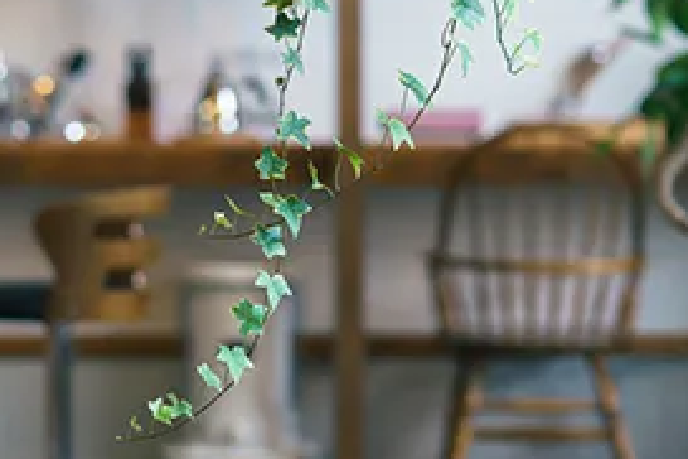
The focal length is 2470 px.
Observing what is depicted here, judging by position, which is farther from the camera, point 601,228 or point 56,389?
point 601,228

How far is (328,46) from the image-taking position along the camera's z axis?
23.7 ft

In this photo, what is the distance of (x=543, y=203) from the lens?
6942 mm

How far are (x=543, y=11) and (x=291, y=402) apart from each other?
137 centimetres

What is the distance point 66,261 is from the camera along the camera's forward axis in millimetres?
5237

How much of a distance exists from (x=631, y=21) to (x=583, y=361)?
1.00 m

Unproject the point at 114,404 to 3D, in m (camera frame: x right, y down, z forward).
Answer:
(-0.66, 0.50, 7.12)

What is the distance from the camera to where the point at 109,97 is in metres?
7.14

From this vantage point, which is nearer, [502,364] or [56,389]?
[56,389]

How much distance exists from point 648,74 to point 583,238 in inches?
22.9

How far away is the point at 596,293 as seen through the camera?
269 inches

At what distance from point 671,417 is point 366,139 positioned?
118 cm

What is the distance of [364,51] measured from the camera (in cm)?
717

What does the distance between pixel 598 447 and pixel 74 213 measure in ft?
7.98

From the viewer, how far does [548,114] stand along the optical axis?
7150 millimetres

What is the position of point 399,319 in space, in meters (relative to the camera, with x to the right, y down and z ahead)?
(0.16, 0.26, 7.18)

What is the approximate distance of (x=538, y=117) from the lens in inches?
282

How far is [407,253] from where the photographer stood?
7172 mm

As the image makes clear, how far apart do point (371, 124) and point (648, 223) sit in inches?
33.3

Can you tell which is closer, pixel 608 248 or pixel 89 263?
pixel 89 263

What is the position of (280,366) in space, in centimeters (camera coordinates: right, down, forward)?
(-17, 38, 679)
